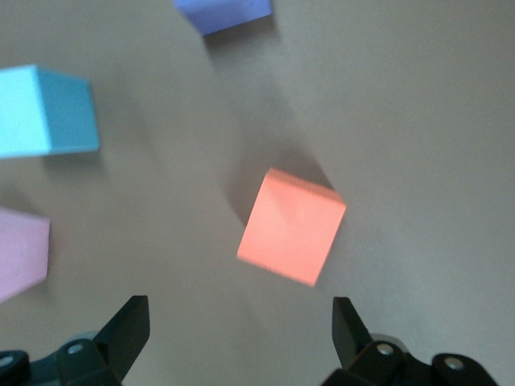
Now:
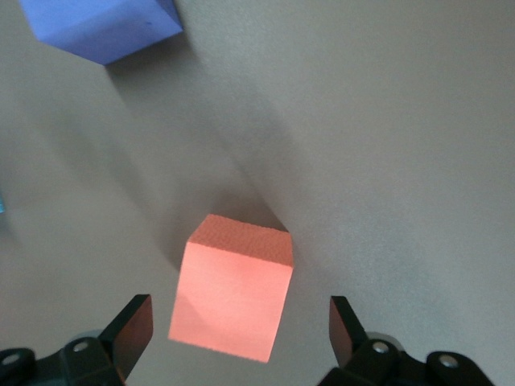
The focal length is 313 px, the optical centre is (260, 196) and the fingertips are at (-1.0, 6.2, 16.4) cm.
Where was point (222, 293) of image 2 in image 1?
[285, 222]
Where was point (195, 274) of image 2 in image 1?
[266, 205]
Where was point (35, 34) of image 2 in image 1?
[173, 3]
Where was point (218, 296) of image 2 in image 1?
[282, 224]
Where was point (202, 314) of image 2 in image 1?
[266, 238]
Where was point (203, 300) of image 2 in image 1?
[270, 226]
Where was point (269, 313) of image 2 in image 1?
[321, 242]
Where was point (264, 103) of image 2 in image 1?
[329, 80]
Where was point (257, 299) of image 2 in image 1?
[314, 229]
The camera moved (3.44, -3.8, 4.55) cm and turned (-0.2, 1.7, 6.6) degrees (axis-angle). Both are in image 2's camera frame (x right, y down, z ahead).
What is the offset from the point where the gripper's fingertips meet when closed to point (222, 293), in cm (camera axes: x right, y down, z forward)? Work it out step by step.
Same point in image 1: (285, 222)
Lens distortion: small
Corrected for the turn = (285, 222) rotated by (0.2, -1.7, -6.6) degrees = (278, 218)
Disparity in y = 218 - 293 = -75 px
Pixels from centre = 218 - 196 = 22 px
Depth = (focal length × move down - pixels from centre × move ahead) / disparity = (313 × (-3.8) - 22 × 4.55) / (-75) = (-1189.4 - 100.1) / (-75) = -1289.5 / (-75) = 17.2 cm
Right of the camera = (x - centre x) × depth / focal length = (222 - 260) × 17.2 / 313 = -2.1 cm
Down from the camera = (y - centre y) × depth / focal length = (293 - 196) × 17.2 / 313 = 5.3 cm
From the fingertips = (right, down, depth) - fingertips = (-2.1, 5.3, 17.2) - (-1.0, 6.2, 16.4) = (-1.1, -0.9, 0.8) cm
Would closing now pinch that exact spot? maybe
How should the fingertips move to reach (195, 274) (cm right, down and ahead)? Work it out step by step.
Same point in image 1: (266, 205)
Lens distortion: small
Corrected for the turn = (266, 205) rotated by (0.2, -1.7, -6.6) degrees = (258, 204)
Disparity in y = 204 - 274 = -70 px
Pixels from centre = 204 - 196 = 8 px
Depth = (focal length × move down - pixels from centre × move ahead) / disparity = (313 × (-3.8) - 8 × 4.55) / (-70) = (-1189.4 - 36.4) / (-70) = -1225.8 / (-70) = 17.5 cm
Right of the camera = (x - centre x) × depth / focal length = (195 - 260) × 17.5 / 313 = -3.6 cm
Down from the camera = (y - centre y) × depth / focal length = (274 - 196) × 17.5 / 313 = 4.4 cm
From the fingertips = (right, down, depth) - fingertips = (-3.6, 4.4, 17.5) - (-1.0, 6.2, 16.4) = (-2.6, -1.8, 1.1) cm
Would closing now pinch that exact spot? maybe
